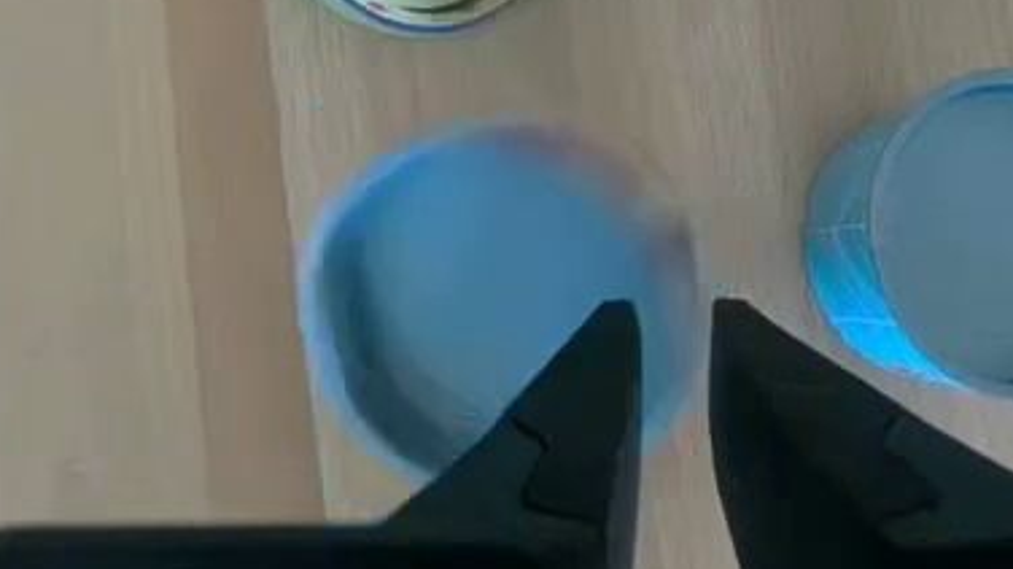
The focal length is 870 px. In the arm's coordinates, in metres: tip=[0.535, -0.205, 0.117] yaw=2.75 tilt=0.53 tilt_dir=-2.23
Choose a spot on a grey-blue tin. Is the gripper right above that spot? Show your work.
Grey-blue tin: pixel (987, 235)
Where the gripper would land: (551, 340)
Gap right in the image ≈ 0.077 m
Gap up in the image ≈ 0.021 m
Image right, in the arm's axes = (cos(yaw), sin(yaw)) = (cos(2.75), sin(2.75)) = (-0.924, 0.382)
Image up, in the arm's axes = (-sin(yaw), cos(yaw)) = (-0.382, -0.924)
Move = gap right × image right + gap up × image up = 0.077 × (-0.924, 0.382) + 0.021 × (-0.382, -0.924) = (-0.079, 0.010) m
Goal = tip + move = (0.535, -0.205) + (-0.079, 0.010) = (0.456, -0.195) m
Length of the move = √((-0.079)² + 0.010²) = 0.080 m
Lined up (within 0.02 m)? 0.080 ≥ 0.02, so no
